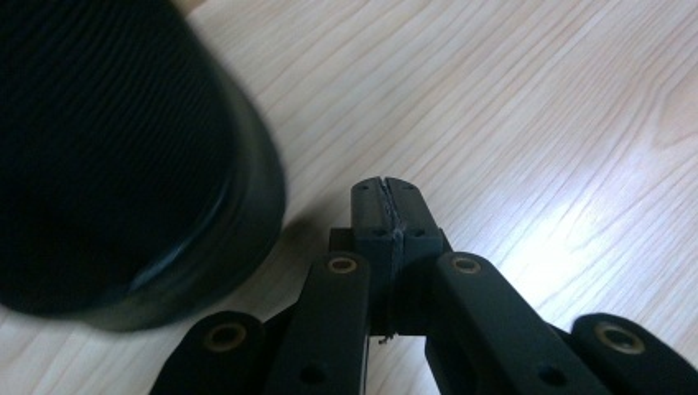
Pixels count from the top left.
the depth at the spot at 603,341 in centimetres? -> about 5.6 centimeters
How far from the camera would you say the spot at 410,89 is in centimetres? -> about 14.5 centimeters
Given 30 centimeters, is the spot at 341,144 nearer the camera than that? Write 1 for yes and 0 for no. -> 1
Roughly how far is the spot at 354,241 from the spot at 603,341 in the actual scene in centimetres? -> about 4.7 centimeters
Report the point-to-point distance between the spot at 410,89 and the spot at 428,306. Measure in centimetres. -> about 9.4 centimeters
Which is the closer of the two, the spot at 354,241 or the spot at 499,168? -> the spot at 354,241
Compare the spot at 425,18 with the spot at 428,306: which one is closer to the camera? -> the spot at 428,306
